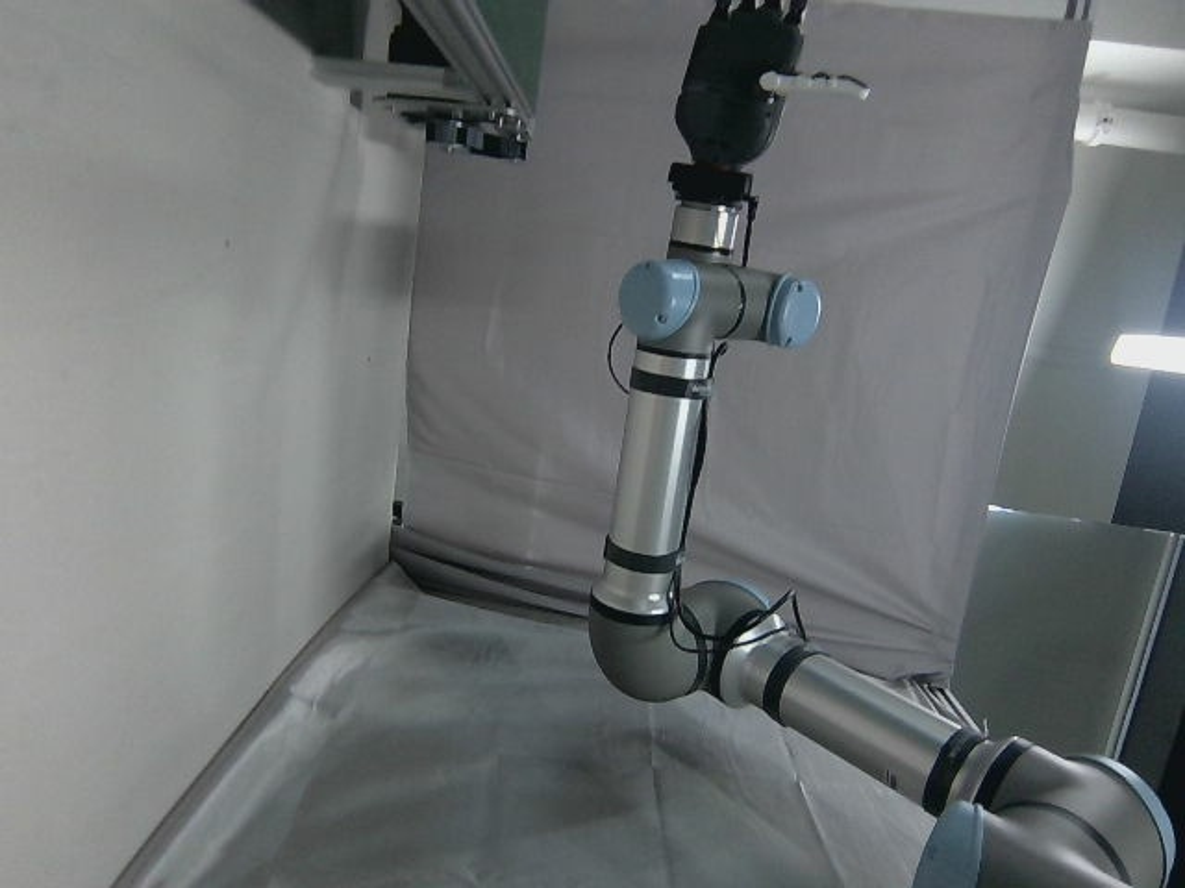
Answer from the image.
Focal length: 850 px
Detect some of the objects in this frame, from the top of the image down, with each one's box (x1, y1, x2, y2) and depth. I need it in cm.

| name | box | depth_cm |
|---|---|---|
| gray fabric curtain | [407, 0, 1089, 677] | 133.4 |
| aluminum profile frame | [404, 0, 535, 131] | 64.7 |

